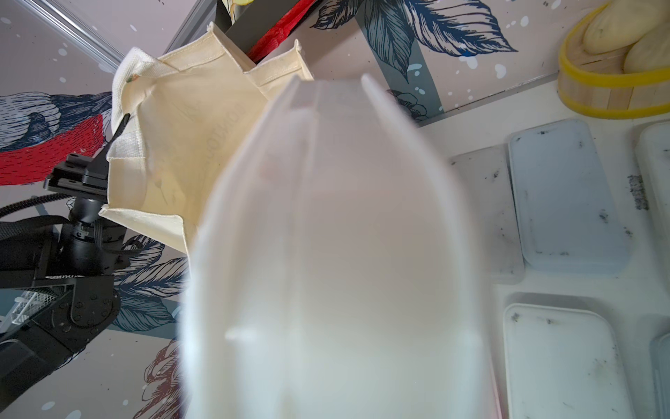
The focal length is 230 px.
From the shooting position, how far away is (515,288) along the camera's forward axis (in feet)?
0.987

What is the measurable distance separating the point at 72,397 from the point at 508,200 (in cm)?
88.7

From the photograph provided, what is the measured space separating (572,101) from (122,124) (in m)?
0.637

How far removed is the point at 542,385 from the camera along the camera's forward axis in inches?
9.58

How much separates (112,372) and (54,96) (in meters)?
0.591

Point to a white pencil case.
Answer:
(333, 236)

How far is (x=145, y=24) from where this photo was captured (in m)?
0.523

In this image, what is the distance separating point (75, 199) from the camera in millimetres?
294

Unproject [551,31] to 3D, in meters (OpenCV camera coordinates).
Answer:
(0.368, -0.275, 0.394)

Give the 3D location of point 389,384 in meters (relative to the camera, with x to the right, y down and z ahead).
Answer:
(0.016, 0.047, 0.066)

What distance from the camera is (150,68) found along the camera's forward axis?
0.997 ft

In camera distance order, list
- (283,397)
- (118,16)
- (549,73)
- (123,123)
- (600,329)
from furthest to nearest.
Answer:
1. (118,16)
2. (549,73)
3. (123,123)
4. (600,329)
5. (283,397)

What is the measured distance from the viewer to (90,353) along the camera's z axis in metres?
0.513

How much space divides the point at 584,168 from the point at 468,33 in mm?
286

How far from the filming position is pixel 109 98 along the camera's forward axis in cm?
59.0

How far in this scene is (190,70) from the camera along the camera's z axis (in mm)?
318

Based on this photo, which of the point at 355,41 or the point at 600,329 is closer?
the point at 600,329

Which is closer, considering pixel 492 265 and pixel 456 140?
pixel 492 265
